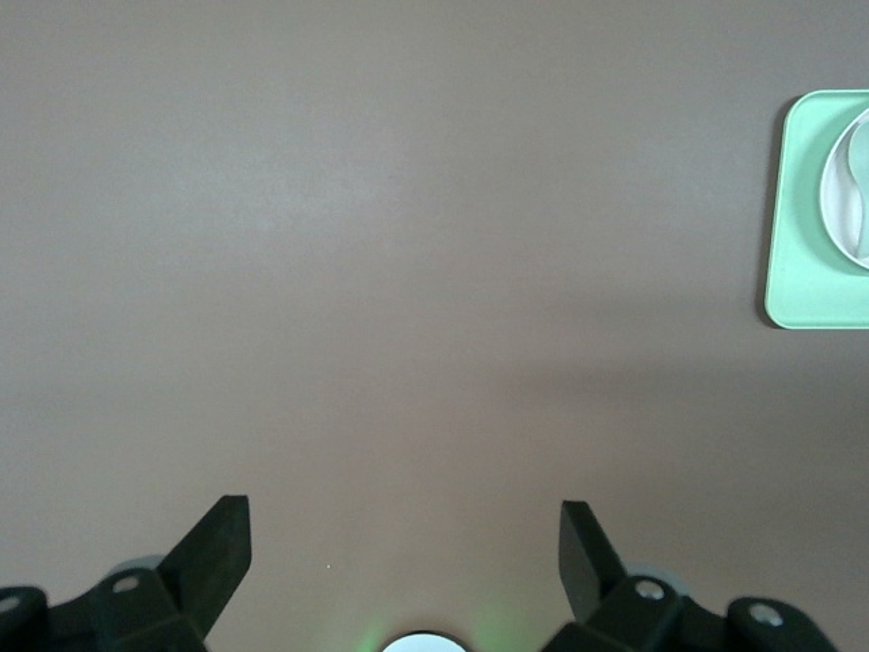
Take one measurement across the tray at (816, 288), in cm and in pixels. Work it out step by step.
Actual span: about 26.8 cm
Edges: (817, 91), (817, 328)
Span in the image = 328 - 91 = 237 px
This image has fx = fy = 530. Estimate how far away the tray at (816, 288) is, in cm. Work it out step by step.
Depth = focal length * actual span / span in the image = 530 * 26.8 / 237 = 59.9 cm
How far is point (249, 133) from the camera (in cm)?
61.0
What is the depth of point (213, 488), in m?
0.688
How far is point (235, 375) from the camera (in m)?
0.661
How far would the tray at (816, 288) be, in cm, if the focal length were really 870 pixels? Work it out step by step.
Depth = focal length * actual span / span in the image = 870 * 26.8 / 237 = 98.4 cm
